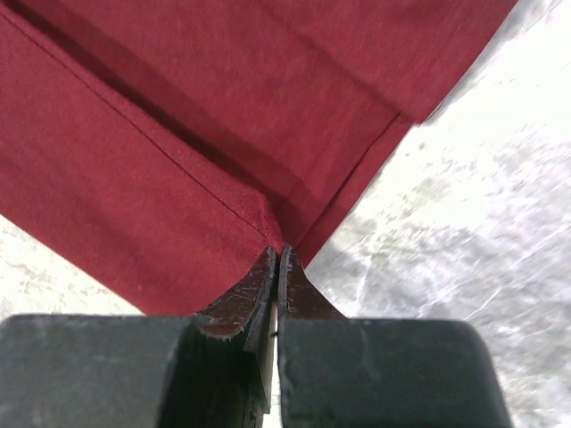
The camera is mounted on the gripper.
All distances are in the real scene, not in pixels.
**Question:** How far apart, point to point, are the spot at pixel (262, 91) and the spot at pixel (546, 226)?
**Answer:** 146 mm

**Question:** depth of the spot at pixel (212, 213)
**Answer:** 186 mm

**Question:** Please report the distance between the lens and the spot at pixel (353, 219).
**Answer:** 176 mm

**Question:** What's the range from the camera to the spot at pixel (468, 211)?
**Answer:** 164 mm

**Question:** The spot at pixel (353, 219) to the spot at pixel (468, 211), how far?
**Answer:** 54 mm

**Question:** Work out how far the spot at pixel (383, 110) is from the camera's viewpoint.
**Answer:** 158 mm

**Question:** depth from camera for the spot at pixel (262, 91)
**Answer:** 167 mm

